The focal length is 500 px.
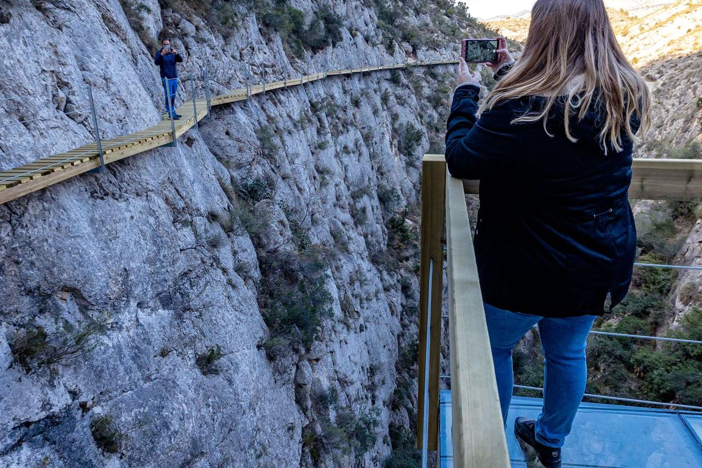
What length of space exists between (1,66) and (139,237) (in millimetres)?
2173

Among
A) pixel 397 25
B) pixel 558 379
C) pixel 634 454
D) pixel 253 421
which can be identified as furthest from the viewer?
pixel 397 25

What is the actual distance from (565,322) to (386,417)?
1096cm

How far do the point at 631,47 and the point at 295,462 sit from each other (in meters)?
35.3

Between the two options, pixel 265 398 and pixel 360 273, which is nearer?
pixel 265 398

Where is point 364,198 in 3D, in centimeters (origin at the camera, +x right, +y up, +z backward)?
(42, 115, -1620)

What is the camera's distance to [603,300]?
179cm

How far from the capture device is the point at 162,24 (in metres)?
9.77

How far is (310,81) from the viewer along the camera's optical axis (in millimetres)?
15539

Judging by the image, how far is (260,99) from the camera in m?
12.0

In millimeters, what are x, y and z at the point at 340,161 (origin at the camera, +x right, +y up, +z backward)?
(-331, 2272, -15625)

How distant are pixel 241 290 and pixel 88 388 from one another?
3217 millimetres

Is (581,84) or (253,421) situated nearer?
(581,84)

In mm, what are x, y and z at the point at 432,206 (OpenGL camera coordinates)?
(396, 136, -2472)

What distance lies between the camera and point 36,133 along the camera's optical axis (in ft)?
16.7

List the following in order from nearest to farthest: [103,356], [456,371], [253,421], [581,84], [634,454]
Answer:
[456,371], [581,84], [634,454], [103,356], [253,421]

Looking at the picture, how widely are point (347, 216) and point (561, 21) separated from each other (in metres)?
12.8

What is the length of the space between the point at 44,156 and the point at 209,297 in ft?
8.48

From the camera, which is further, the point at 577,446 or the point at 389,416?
the point at 389,416

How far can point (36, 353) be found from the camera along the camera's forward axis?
404 centimetres

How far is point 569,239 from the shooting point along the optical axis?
1686mm

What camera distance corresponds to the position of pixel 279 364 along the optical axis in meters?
7.84

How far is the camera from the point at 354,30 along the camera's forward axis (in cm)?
2047
